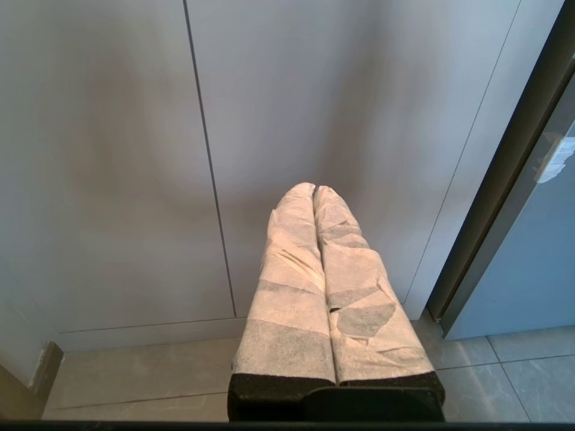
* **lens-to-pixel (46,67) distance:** 20.1 in
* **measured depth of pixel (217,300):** 37.1 in
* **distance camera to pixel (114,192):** 26.3 in
